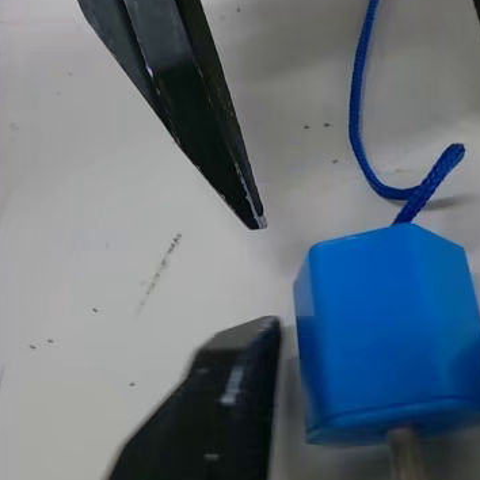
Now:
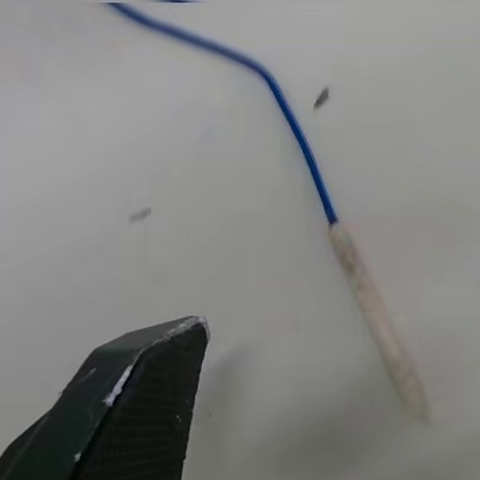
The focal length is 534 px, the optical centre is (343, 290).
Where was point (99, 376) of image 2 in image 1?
on the gripper
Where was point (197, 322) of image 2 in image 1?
on the gripper
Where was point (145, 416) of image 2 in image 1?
on the gripper
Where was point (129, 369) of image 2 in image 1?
on the gripper
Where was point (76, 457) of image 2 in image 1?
on the gripper
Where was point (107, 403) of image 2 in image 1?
on the gripper
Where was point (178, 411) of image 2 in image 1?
on the gripper
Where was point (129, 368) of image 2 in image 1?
on the gripper
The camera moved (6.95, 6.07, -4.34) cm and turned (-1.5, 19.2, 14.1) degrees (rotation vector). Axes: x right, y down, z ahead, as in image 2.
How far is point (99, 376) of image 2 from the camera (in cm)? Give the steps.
Same point in image 1: it moves with the camera, so can't triangulate
Estimated depth: about 6.8 cm
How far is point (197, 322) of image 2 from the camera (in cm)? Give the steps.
Same point in image 1: it moves with the camera, so can't triangulate
Estimated depth: about 9.9 cm
